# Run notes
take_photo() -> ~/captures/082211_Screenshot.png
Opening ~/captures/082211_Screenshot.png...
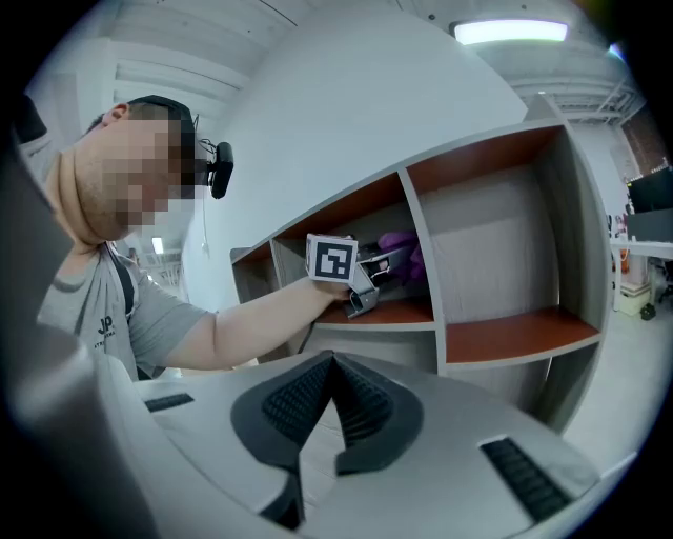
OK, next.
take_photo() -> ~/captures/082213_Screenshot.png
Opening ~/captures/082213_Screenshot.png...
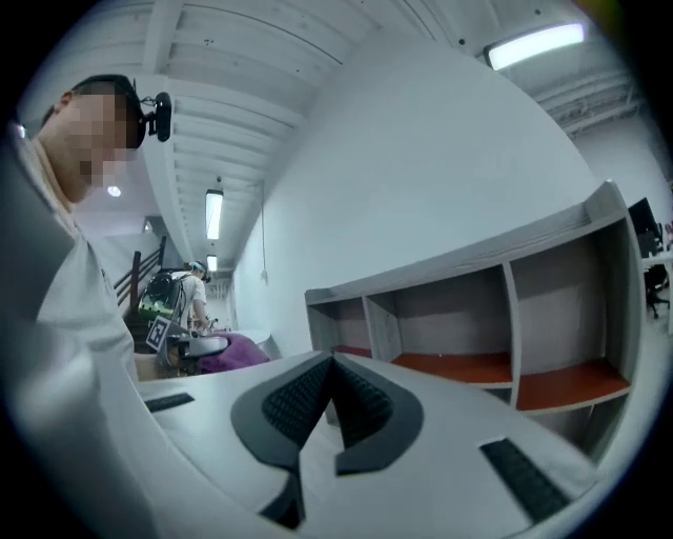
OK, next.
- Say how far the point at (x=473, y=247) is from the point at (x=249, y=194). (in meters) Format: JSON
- {"estimate_m": 2.392}
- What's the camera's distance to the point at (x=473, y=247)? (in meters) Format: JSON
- {"estimate_m": 0.309}
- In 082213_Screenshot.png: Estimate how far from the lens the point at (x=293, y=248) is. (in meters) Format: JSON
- {"estimate_m": 1.036}
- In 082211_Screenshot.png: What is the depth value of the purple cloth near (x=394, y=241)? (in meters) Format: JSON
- {"estimate_m": 0.258}
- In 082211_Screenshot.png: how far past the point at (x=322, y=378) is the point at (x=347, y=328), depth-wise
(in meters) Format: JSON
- {"estimate_m": 0.166}
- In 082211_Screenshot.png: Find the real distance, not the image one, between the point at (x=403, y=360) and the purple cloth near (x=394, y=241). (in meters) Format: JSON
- {"estimate_m": 0.294}
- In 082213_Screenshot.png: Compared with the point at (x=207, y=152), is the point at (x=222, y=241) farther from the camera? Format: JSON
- {"estimate": true}
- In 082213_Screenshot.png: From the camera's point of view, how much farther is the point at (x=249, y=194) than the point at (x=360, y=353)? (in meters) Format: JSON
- {"estimate_m": 1.389}
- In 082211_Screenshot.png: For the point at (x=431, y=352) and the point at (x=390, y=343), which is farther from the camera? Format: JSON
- {"estimate": "point at (x=390, y=343)"}
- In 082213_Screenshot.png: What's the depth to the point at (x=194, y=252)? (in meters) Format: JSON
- {"estimate_m": 2.945}
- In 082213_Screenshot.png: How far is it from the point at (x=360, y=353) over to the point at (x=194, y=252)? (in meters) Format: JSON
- {"estimate_m": 4.213}
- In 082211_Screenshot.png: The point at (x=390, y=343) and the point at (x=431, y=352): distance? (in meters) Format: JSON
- {"estimate_m": 0.099}
